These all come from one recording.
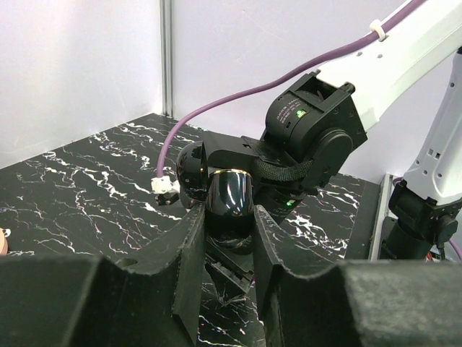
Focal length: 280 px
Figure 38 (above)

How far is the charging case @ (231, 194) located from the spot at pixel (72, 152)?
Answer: The charging case @ (231, 194) and the spot at pixel (72, 152) are 0.689 metres apart.
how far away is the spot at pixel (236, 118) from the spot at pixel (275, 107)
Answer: The distance separating the spot at pixel (275, 107) and the spot at pixel (236, 118) is roughly 0.630 metres.
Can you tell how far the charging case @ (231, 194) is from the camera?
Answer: The charging case @ (231, 194) appears at a camera distance of 0.125 metres.
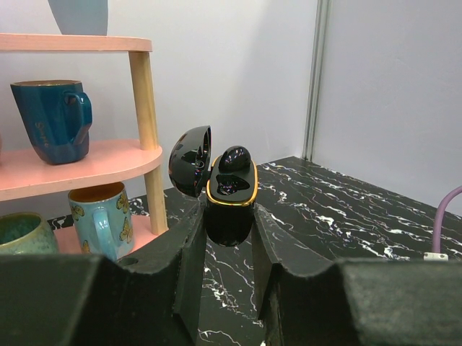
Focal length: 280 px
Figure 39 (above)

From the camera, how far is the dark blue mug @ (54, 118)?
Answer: By my estimate, the dark blue mug @ (54, 118) is 0.366 metres from the camera.
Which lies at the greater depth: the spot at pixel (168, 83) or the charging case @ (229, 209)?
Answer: Comparing how far the spot at pixel (168, 83) and the charging case @ (229, 209) are from the camera, the farther is the spot at pixel (168, 83).
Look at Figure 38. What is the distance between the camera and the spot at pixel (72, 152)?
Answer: From where the picture was taken, the spot at pixel (72, 152) is about 0.687 metres away.
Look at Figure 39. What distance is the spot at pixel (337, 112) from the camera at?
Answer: Along the camera's viewing axis, the spot at pixel (337, 112) is 0.912 metres out.
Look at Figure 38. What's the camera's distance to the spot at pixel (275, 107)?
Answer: The distance between the lens and the spot at pixel (275, 107) is 0.269 metres.
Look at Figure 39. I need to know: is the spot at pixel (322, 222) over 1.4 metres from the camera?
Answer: nope
